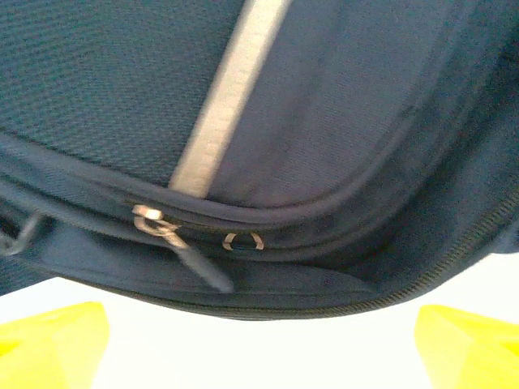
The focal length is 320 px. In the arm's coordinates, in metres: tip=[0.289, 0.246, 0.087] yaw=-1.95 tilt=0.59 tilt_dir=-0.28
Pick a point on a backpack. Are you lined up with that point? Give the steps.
Backpack: pixel (233, 158)
Going straight down, the gripper lands at: (270, 291)
Gap right in the picture ≈ -0.010 m
Gap up in the picture ≈ 0.049 m
Picture right, in the arm's axes = (cos(yaw), sin(yaw)) = (cos(-1.95), sin(-1.95)) = (-0.370, -0.929)
Picture up, in the arm's axes = (-sin(yaw), cos(yaw)) = (0.929, -0.370)
Move = gap right · picture right + gap up · picture up = -0.010 · (-0.370, -0.929) + 0.049 · (0.929, -0.370) = (0.049, -0.009) m
New position = tip + move = (0.289, 0.246) + (0.049, -0.009) = (0.338, 0.237) m
Distance to move = √(0.049² + (-0.009)²) = 0.050 m
Lined up (within 0.02 m)? 0.050 ≥ 0.02, so no
